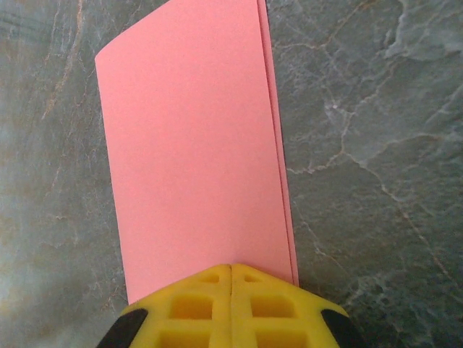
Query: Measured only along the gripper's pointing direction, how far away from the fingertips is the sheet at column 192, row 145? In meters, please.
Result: 0.012 meters
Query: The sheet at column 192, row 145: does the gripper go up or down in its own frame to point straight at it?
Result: up
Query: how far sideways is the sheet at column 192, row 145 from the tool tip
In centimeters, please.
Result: left: 1.3 centimeters
